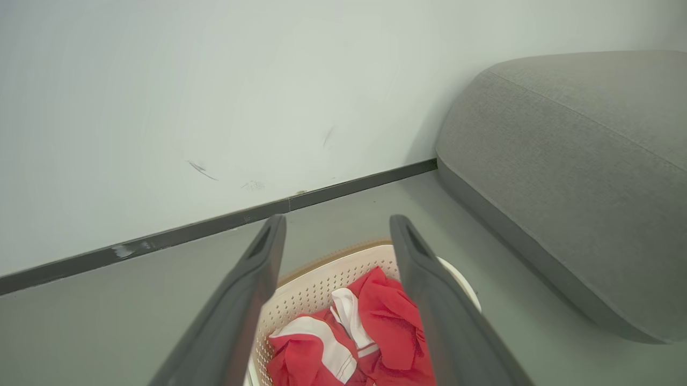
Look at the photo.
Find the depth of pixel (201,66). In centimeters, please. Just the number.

36.3

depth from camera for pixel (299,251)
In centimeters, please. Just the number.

53.4

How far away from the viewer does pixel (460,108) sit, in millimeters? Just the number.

570

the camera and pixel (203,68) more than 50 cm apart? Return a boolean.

False

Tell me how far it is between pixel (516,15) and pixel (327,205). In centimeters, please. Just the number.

58.5

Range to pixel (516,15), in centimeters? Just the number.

54.0

